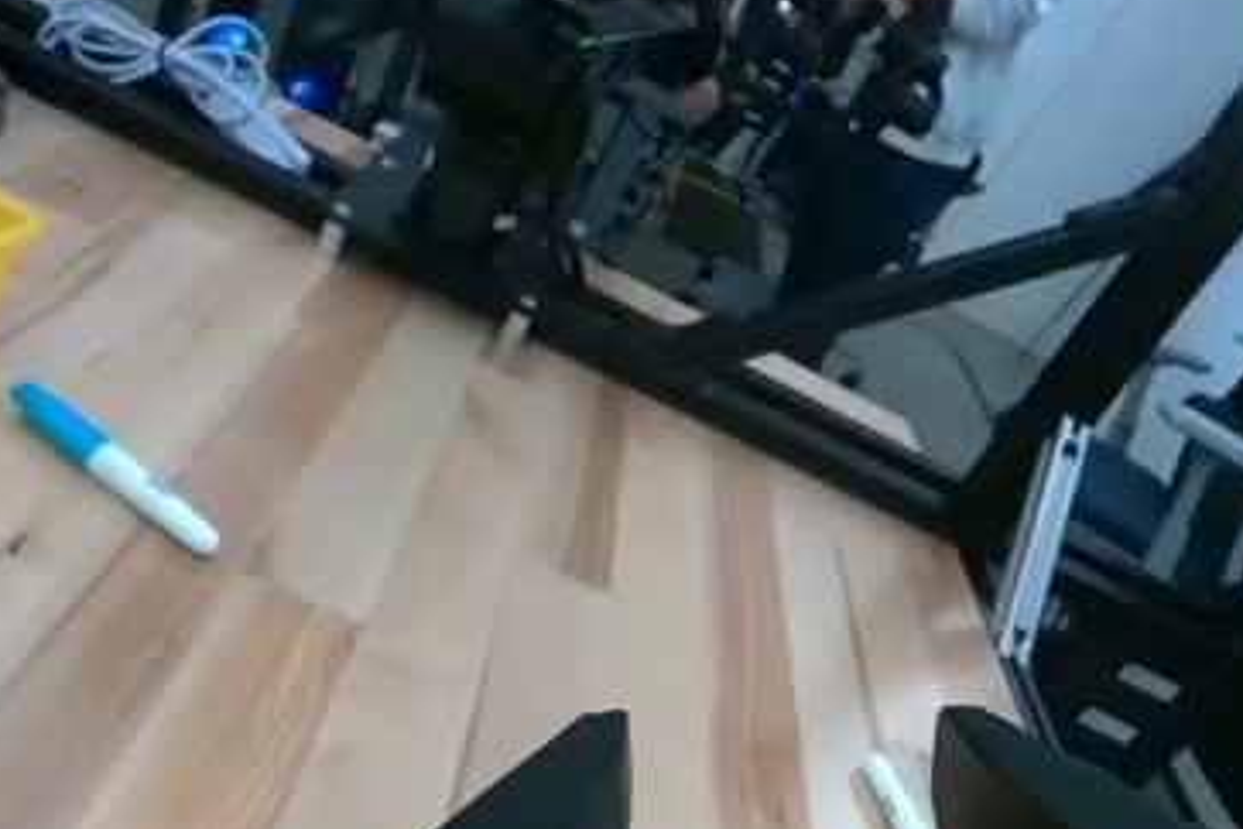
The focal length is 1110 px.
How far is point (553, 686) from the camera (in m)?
0.40
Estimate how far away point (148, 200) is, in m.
0.54
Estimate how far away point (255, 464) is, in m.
0.42
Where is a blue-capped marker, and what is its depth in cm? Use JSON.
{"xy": [56, 423], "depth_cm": 36.5}
